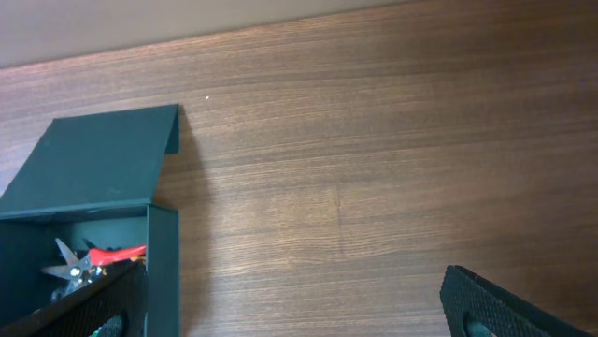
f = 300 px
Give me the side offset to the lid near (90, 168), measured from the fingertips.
left by 27 cm
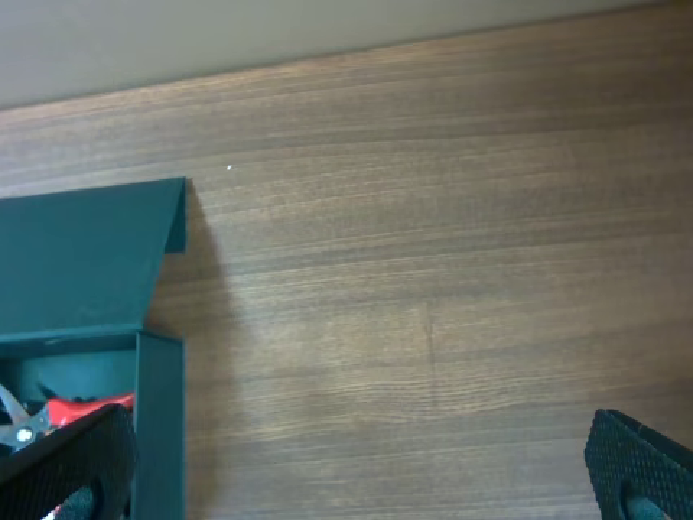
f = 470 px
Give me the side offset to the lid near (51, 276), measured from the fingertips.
left by 27 cm
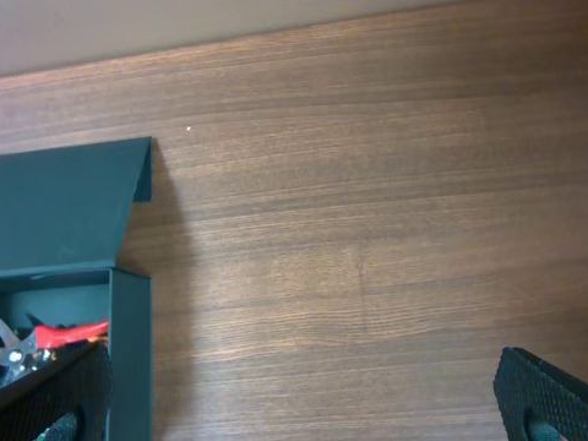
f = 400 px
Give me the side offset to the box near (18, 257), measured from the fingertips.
left by 27 cm
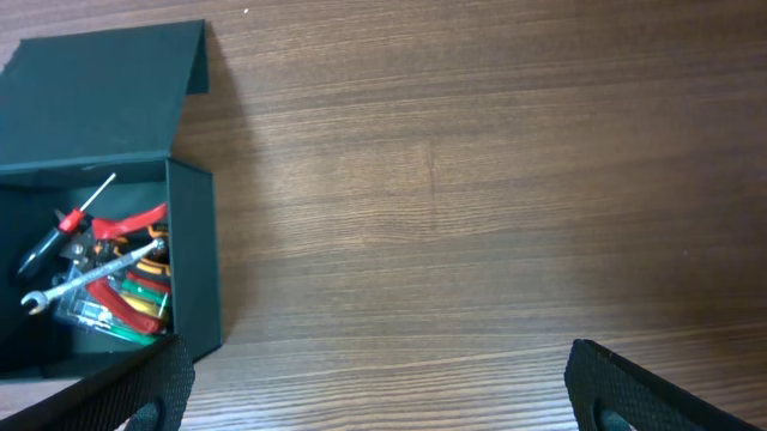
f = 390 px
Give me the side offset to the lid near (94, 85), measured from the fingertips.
left by 28 cm
